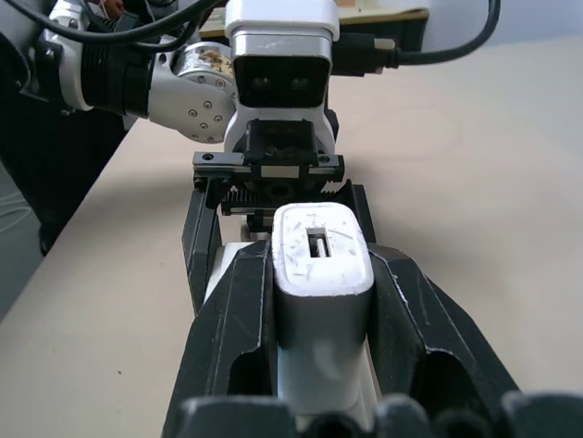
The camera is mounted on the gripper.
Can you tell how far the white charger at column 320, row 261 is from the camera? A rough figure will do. Approximately 8 centimetres.
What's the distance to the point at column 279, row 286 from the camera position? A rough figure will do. 8 centimetres from the camera.
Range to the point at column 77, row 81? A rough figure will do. Estimated at 24 centimetres.
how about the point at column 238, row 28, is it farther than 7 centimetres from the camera Yes
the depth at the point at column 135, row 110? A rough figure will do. It's 25 centimetres away.
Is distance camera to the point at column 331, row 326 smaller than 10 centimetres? Yes
